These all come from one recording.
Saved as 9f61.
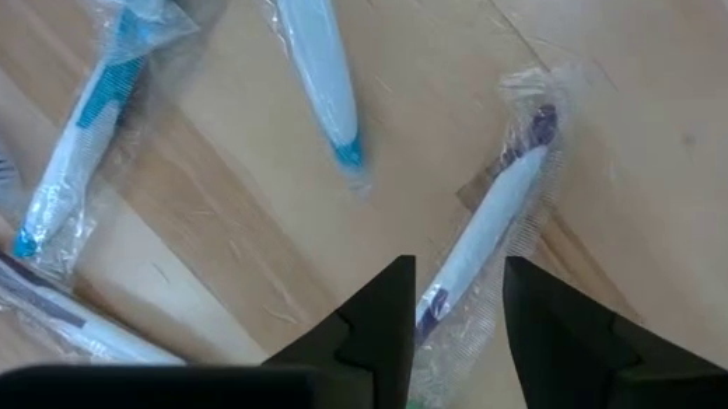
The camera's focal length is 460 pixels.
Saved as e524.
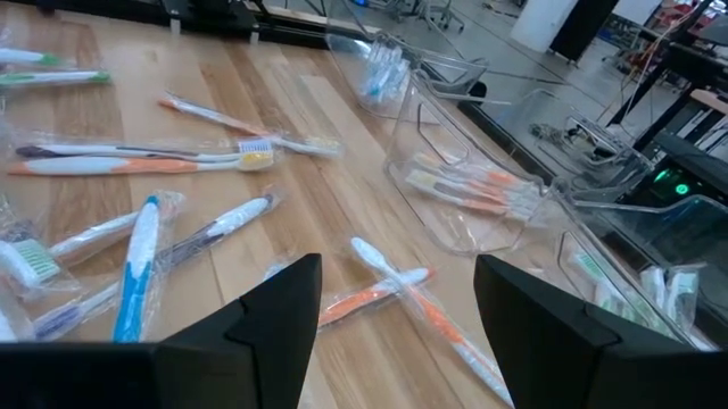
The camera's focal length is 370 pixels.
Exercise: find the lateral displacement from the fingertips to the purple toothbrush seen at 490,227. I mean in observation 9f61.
Right 11 millimetres

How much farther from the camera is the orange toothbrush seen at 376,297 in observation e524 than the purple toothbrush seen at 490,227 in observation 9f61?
139 millimetres

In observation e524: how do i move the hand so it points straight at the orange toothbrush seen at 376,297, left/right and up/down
Left 2 millimetres and down 106 millimetres

